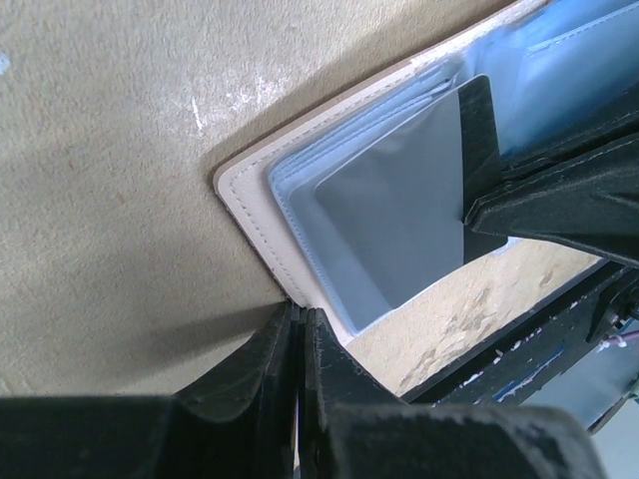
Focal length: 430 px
Question: How far is the dark credit card at (480,130) from me, looking through this camera?
Answer: 13.9 centimetres

Question: How far is point (197,220) from me, looking through this camera?
Answer: 11.1 centimetres

Question: How far is point (521,157) from me, looking through this camera?
Answer: 15.6 centimetres

Question: How far is point (134,390) from me, looking through this camera?
Answer: 13.1 centimetres

Question: How far is point (503,105) from me, looking through this camera?
Answer: 14.2 centimetres

Question: How far is point (339,127) from me, looking through this camera?
Answer: 11.8 centimetres

